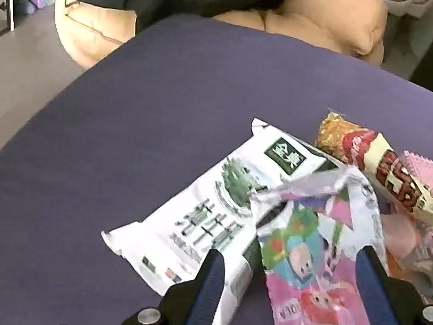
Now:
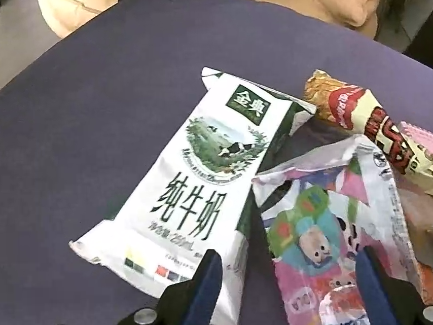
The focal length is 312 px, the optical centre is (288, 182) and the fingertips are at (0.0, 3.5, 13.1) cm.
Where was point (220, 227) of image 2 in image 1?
[229, 252]
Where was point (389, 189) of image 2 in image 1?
[372, 216]
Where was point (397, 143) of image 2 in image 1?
[406, 184]
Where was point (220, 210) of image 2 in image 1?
[233, 238]
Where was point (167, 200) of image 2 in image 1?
[190, 218]
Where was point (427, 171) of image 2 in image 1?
out of view
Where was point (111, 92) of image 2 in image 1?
[138, 124]
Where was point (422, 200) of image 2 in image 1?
[410, 228]
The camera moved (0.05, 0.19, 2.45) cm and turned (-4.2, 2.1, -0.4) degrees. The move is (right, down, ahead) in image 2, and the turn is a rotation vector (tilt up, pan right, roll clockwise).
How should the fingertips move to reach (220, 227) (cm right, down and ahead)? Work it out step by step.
Match in image 1: (229, 252)
Lens distortion: small
With the camera's turn undone = (229, 252) rotated by (4.2, -2.1, 0.4) degrees = (218, 228)
Shift in x = 218 - 220 = -2 px, too small to triangulate
Depth ~ 13.7 cm
Right of the camera = (x - centre x) * depth / focal length = (220 - 288) * 13.7 / 312 = -3.0 cm
Down from the camera = (y - centre y) * depth / focal length = (227 - 182) * 13.7 / 312 = 2.0 cm
From the fingertips = (right, down, depth) - fingertips = (-3.0, 2.0, 13.7) - (0.0, 3.5, 13.1) = (-3.0, -1.5, 0.6) cm
Between the fingers? maybe
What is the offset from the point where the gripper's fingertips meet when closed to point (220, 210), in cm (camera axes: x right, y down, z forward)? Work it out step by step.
Match in image 1: (233, 238)
Lens distortion: too large to triangulate
Depth ~ 14.3 cm
Right of the camera = (x - centre x) * depth / focal length = (220 - 288) * 14.3 / 312 = -3.1 cm
Down from the camera = (y - centre y) * depth / focal length = (210 - 182) * 14.3 / 312 = 1.3 cm
From the fingertips = (right, down, depth) - fingertips = (-3.1, 1.3, 14.3) - (0.0, 3.5, 13.1) = (-3.1, -2.2, 1.2) cm
Between the fingers? no
